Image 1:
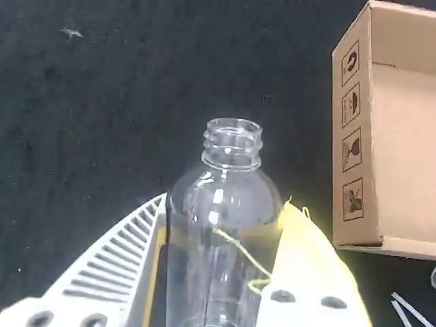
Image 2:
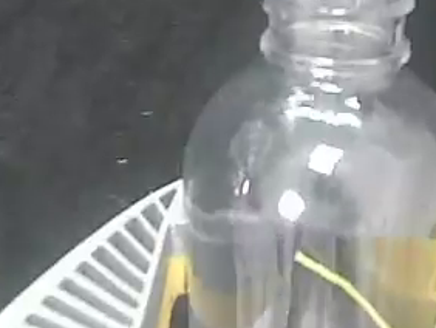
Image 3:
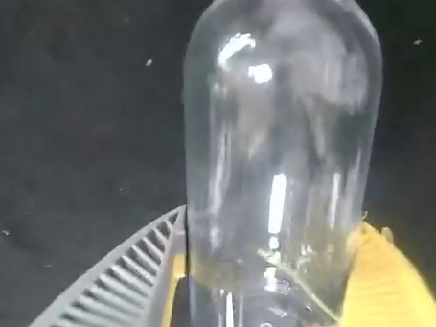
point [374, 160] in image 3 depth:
142mm
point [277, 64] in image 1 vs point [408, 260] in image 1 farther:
Point [277, 64] in image 1
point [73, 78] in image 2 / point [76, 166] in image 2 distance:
22mm
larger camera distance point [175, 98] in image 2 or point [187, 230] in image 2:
Point [175, 98] in image 2
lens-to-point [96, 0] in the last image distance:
129mm
